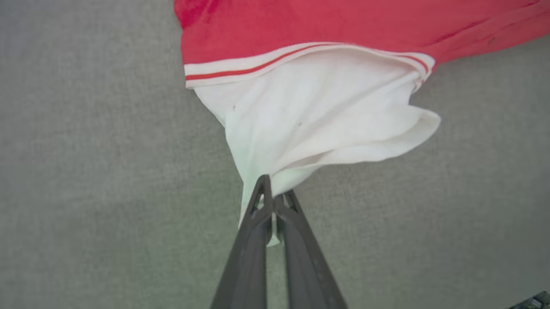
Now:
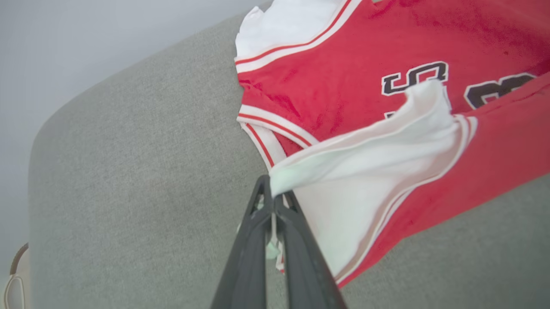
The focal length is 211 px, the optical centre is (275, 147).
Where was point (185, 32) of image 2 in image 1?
out of view
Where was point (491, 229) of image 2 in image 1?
[475, 166]
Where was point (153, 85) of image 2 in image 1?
out of view
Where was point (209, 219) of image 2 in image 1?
[145, 101]
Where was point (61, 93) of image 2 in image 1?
out of view
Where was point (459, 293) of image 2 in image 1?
[431, 229]
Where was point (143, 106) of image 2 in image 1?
out of view
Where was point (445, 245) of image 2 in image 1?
[426, 174]
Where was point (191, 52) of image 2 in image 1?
out of view
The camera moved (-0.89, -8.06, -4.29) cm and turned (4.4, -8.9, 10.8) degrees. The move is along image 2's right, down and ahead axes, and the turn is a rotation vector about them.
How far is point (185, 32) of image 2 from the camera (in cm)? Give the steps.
Match in image 1: out of view, so can't triangulate
Depth by eye ≈ 42.4 cm
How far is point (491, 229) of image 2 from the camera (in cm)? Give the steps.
Match in image 1: (475, 166)
Lens distortion: too large to triangulate
Depth by eye ≈ 18.0 cm
